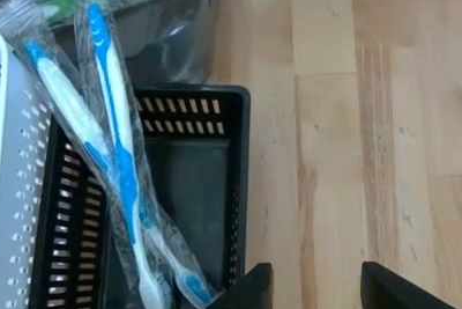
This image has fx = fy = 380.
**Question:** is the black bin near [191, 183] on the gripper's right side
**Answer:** No.

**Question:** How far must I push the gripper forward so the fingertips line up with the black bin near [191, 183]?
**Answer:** Around 15.2 centimetres.

